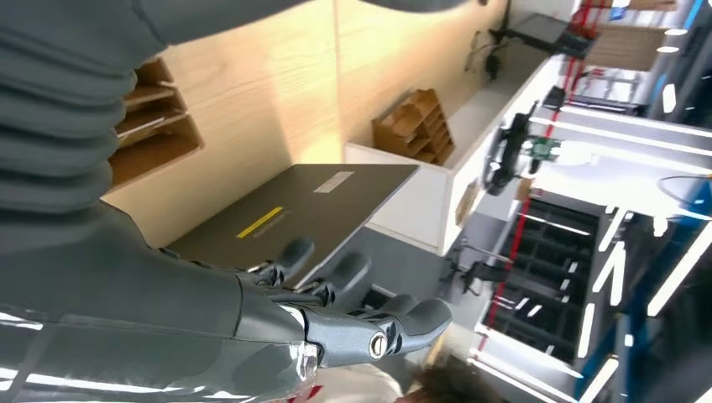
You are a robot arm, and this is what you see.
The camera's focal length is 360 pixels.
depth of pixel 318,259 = 37 centimetres
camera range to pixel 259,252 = 41 centimetres
